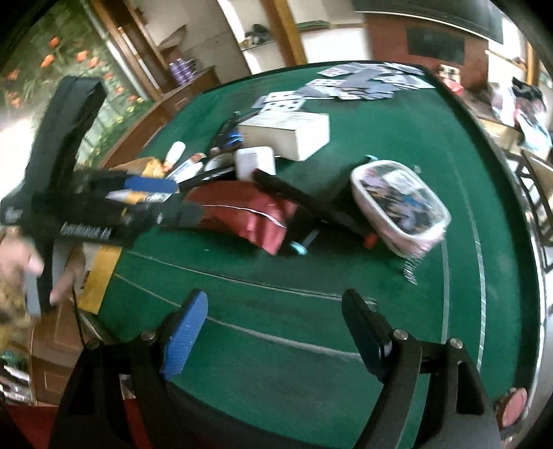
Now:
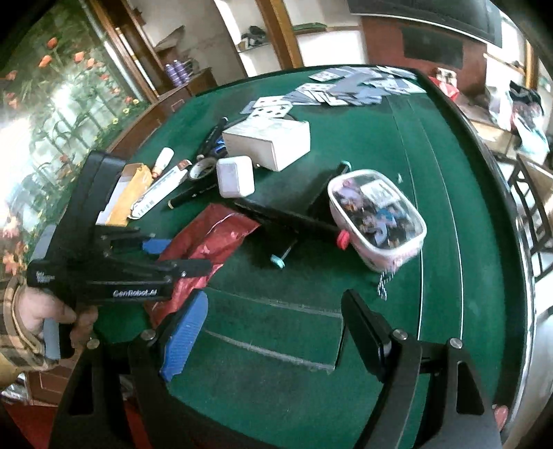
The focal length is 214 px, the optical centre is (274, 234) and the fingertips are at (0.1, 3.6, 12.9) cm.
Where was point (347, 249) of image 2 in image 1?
[372, 236]
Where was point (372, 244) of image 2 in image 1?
[400, 229]
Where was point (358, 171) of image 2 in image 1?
[380, 161]
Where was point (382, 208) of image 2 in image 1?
[406, 195]
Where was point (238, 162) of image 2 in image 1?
[259, 152]
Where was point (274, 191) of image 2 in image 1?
[296, 181]
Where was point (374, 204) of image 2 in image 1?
[398, 192]
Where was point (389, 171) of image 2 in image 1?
[406, 162]
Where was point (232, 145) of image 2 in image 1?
[250, 137]
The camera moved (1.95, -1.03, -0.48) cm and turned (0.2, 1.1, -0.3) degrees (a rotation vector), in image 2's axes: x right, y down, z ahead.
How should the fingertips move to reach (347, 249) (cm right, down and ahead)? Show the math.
In image 1: (372, 236)
Lens distortion: too large to triangulate
Depth ≈ 19.3 cm
Right of the camera ≈ 6.9 cm
Down from the camera ≈ 1.4 cm
From the fingertips = (right, down, depth) − fingertips = (6.9, 1.4, 19.3) − (0.1, 3.6, 12.9) = (6.8, -2.2, 6.4) cm
Would closing now pinch that exact spot? no
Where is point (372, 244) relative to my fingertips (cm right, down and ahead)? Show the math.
In image 1: (400, 229)
Lens distortion: too large to triangulate
Depth ≈ 15.2 cm
Right of the camera ≈ 7.6 cm
Down from the camera ≈ 0.8 cm
From the fingertips = (right, down, depth) − fingertips = (7.6, 0.8, 15.2) − (0.1, 3.6, 12.9) = (7.5, -2.8, 2.3) cm
Would closing now pinch that exact spot? no
